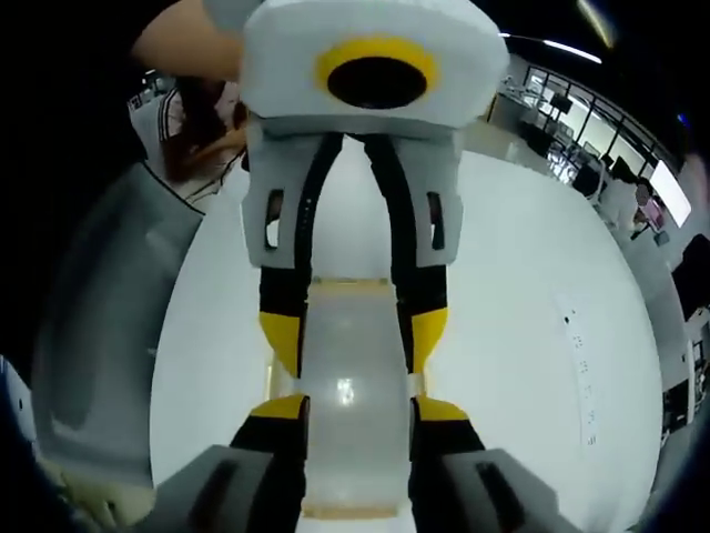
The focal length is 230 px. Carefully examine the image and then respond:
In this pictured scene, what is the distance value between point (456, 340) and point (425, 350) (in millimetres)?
138

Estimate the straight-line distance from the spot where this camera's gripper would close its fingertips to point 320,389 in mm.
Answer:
106

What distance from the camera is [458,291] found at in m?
0.275

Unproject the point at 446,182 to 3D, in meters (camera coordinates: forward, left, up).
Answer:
(0.094, -0.041, 0.046)

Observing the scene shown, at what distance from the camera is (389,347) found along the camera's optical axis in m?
0.237

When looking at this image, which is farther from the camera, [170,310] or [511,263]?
[511,263]

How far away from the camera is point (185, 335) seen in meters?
0.227

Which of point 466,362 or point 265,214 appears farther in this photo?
point 466,362

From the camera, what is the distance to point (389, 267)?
0.290 m

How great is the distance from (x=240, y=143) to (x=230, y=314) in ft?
2.643

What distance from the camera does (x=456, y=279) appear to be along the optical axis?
0.936 ft

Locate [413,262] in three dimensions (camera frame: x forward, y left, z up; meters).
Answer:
(0.106, -0.026, 0.010)

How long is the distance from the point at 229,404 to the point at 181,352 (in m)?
0.093

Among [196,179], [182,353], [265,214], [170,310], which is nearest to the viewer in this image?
[265,214]

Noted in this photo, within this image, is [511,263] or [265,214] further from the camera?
[511,263]

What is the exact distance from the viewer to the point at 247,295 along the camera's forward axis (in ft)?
0.857

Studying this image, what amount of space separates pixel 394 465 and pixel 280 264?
0.676 ft

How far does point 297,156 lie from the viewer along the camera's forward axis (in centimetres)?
8.4

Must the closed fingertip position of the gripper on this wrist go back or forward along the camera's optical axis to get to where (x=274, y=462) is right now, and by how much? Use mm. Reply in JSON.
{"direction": "back", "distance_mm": 76}

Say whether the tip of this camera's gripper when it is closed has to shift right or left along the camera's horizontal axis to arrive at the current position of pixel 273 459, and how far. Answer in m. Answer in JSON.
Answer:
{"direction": "left", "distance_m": 0.036}

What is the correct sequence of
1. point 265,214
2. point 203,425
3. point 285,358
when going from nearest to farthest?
point 265,214, point 285,358, point 203,425

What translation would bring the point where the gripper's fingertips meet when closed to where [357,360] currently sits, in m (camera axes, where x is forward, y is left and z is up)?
(0.100, 0.010, -0.021)

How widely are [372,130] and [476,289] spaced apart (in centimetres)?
25.9

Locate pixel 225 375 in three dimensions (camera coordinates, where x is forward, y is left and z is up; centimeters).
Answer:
(20.9, 14.0, -9.8)

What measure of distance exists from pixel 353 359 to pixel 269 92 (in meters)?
0.225

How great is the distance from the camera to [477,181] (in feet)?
1.399

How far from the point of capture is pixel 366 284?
0.903ft
